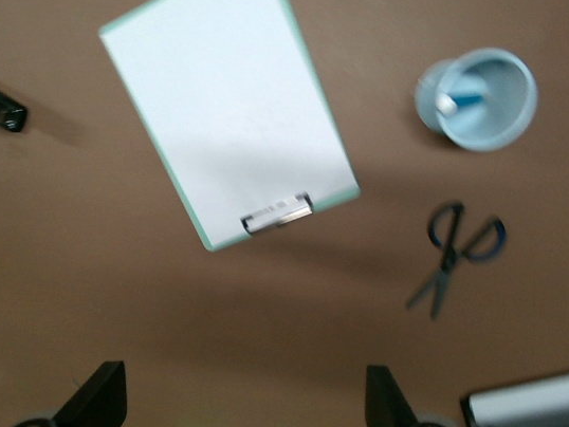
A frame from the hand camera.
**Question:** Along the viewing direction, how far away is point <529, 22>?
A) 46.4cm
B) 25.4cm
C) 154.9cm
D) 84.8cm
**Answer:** A

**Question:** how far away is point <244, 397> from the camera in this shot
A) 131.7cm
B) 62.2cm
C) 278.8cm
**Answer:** B

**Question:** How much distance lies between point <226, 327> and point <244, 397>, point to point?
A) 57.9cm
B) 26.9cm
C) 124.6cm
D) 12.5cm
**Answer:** D

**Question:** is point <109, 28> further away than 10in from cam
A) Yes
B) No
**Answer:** A

